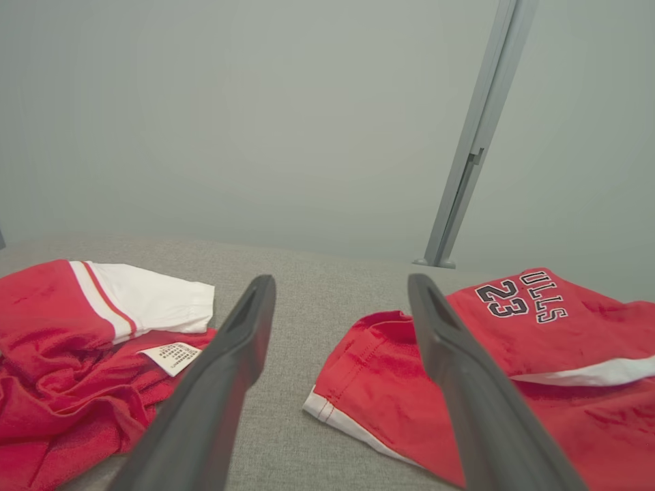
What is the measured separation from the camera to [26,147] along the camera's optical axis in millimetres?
626

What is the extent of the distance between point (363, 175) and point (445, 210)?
0.662 ft

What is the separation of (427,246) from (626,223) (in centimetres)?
47.3

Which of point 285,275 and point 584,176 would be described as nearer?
point 285,275

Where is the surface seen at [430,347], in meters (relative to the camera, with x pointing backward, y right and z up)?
(-0.082, 0.025, -0.025)

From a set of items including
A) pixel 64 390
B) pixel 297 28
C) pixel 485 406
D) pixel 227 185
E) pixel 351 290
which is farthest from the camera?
pixel 227 185

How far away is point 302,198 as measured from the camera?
696 millimetres

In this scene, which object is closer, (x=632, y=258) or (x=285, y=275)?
(x=285, y=275)

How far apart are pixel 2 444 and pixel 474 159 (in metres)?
0.745

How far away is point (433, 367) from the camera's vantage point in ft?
0.269

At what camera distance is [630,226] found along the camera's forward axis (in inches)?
28.89

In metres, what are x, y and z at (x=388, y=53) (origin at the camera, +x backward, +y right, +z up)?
(-0.575, 0.107, 0.337)

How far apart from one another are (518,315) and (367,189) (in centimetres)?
47.1

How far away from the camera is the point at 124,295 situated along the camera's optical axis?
0.850ft

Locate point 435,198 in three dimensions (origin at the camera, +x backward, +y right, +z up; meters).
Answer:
(-0.707, 0.232, 0.100)

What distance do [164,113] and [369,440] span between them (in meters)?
0.624

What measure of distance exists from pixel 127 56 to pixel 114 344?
21.57 inches

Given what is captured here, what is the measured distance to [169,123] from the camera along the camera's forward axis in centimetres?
61.7

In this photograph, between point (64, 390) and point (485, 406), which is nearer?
point (485, 406)

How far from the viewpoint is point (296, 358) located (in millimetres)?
264

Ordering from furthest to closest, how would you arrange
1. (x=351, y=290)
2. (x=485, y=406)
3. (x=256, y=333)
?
(x=351, y=290)
(x=256, y=333)
(x=485, y=406)

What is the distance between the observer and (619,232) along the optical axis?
74.2cm

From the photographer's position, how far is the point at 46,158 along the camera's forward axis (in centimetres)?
63.7
